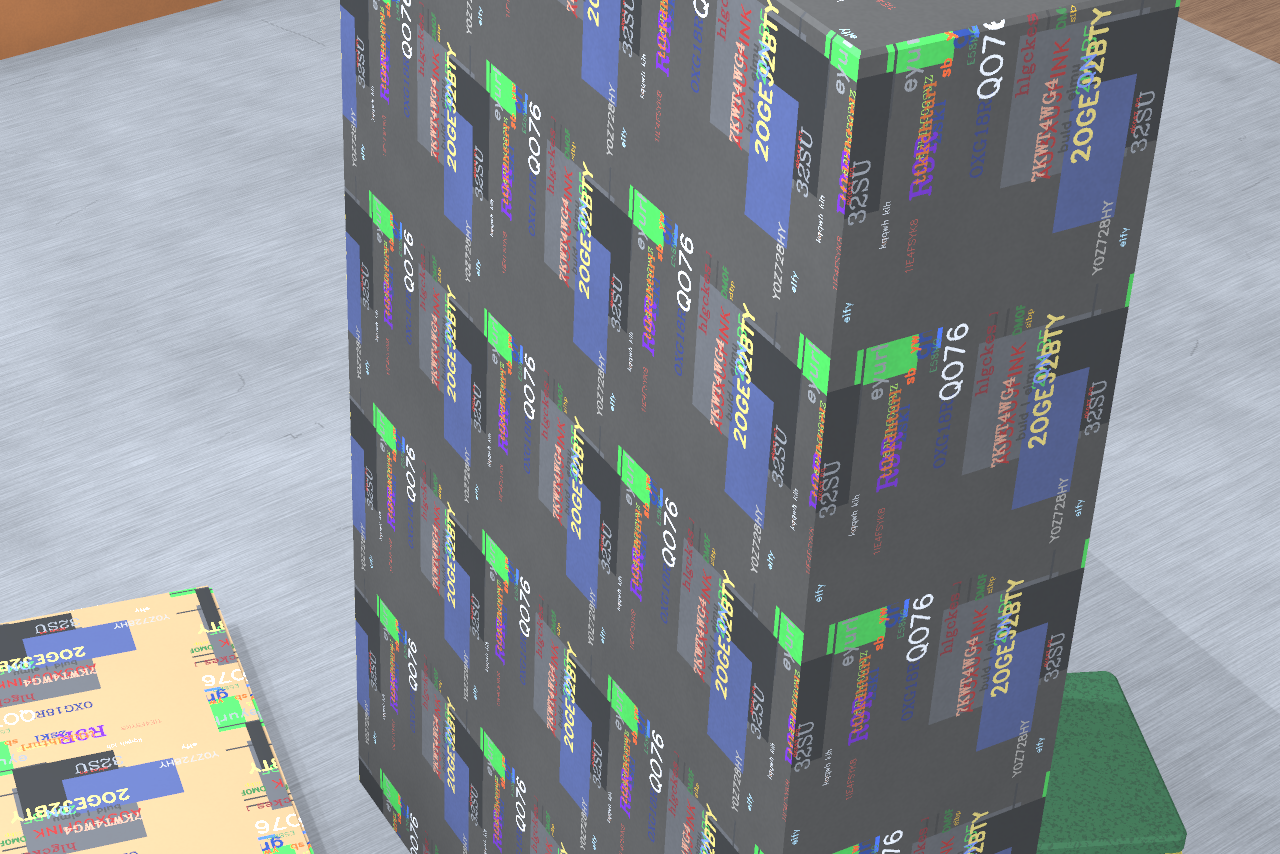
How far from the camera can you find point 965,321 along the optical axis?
1.380ft

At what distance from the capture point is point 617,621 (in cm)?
50.5

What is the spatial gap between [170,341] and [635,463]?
0.399m

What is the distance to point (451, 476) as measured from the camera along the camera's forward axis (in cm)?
56.3

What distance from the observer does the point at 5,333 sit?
0.847 metres

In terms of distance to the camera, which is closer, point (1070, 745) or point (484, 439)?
point (484, 439)

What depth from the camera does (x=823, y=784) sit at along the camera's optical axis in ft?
1.520

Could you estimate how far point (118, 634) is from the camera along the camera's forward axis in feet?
2.272

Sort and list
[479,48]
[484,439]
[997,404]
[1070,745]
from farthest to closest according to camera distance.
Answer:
[1070,745], [484,439], [479,48], [997,404]

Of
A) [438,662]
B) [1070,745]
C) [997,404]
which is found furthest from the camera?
[1070,745]

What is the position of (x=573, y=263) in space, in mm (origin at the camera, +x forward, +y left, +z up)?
(483, 12, 30)

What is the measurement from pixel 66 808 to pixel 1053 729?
0.868ft

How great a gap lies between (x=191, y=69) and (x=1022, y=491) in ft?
2.073

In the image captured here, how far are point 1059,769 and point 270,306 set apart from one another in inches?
13.40

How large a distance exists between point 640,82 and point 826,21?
6.0 centimetres

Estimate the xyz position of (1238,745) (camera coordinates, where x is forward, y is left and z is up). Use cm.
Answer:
(70.0, -16.1, -8.6)

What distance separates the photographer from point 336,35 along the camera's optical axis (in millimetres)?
1045

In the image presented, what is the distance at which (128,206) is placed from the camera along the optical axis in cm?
92.1

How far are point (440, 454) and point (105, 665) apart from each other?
16.2 centimetres

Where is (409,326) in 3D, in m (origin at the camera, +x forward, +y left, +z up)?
(0.562, 0.050, 0.022)

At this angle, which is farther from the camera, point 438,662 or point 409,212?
point 438,662

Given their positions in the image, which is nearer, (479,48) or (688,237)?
(688,237)

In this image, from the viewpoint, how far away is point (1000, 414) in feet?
1.433
